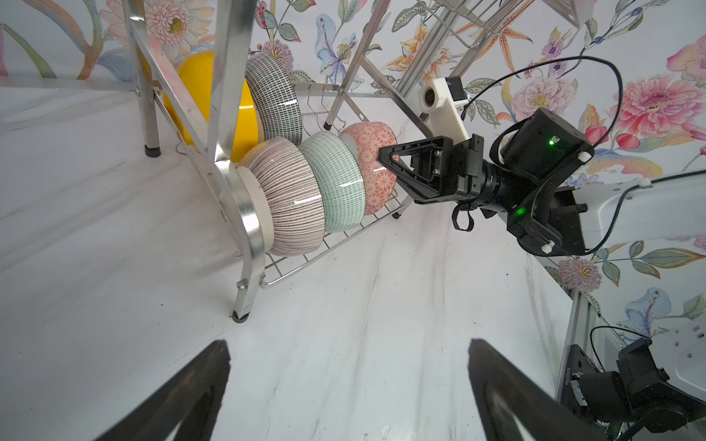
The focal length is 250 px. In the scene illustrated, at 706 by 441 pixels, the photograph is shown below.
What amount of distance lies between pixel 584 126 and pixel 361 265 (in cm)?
61.7

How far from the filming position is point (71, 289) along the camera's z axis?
0.217 metres

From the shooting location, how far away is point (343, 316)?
12.53 inches

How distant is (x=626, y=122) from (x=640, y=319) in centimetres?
43.3

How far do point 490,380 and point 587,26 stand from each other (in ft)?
2.528

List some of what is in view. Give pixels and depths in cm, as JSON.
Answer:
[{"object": "rack leg", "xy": [241, 315], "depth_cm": 24.8}, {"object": "pale green bowl", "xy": [335, 179], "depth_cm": 24.3}, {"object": "ribbed bowl", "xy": [291, 199], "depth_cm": 20.3}, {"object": "yellow bowl", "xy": [245, 118], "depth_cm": 24.5}]

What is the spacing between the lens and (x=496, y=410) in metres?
0.080

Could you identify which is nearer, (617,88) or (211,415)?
(211,415)

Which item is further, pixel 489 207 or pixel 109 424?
pixel 489 207

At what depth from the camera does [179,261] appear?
267mm

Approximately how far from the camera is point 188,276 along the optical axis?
0.263 metres

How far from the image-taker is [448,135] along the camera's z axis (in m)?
0.314

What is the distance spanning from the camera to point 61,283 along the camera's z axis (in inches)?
8.50

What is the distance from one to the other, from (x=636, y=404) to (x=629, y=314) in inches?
14.36

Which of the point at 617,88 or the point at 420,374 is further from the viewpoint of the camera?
the point at 617,88

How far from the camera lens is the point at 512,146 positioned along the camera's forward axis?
0.964ft

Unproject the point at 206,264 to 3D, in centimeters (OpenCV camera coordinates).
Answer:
(-16.0, 5.2, 27.8)

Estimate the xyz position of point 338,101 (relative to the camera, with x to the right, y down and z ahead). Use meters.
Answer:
(-0.021, -0.206, 0.486)
